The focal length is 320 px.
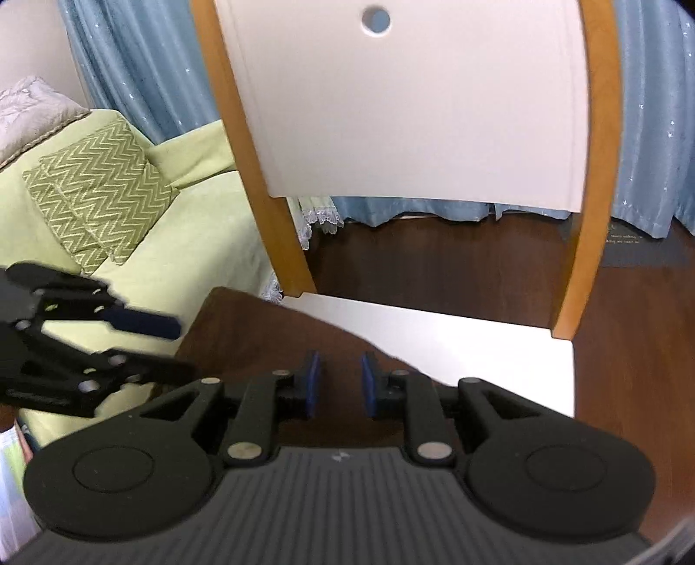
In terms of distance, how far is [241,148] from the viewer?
330 millimetres

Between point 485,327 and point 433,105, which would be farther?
point 485,327

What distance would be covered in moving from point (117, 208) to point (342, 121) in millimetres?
759

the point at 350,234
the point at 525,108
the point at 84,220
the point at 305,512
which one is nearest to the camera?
the point at 305,512

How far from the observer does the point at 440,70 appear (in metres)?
0.198

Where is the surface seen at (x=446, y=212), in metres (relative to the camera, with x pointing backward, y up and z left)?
(-1.101, 0.243, -0.379)

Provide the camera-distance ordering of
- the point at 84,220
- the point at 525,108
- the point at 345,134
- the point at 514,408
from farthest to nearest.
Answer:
the point at 84,220, the point at 345,134, the point at 525,108, the point at 514,408

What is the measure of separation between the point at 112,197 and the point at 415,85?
0.841 m

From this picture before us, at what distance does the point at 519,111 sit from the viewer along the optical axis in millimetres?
188

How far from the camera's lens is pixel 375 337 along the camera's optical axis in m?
0.363

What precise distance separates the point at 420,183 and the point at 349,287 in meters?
0.800

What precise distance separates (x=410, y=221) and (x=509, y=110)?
1.052m

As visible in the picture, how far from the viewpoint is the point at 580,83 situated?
0.146 metres

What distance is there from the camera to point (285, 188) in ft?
1.130

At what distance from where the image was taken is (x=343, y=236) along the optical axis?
4.159 ft

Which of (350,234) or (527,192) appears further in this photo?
(350,234)

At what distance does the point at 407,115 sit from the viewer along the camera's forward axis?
0.235 m

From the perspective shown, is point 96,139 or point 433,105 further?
point 96,139

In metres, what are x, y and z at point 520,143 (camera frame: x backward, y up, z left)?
(-0.203, 0.104, -0.136)

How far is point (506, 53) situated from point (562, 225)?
1.064 meters

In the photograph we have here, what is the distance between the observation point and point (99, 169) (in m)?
0.669

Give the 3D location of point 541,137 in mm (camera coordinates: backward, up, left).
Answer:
(-190, 106, -150)

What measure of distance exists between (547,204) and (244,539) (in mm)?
278
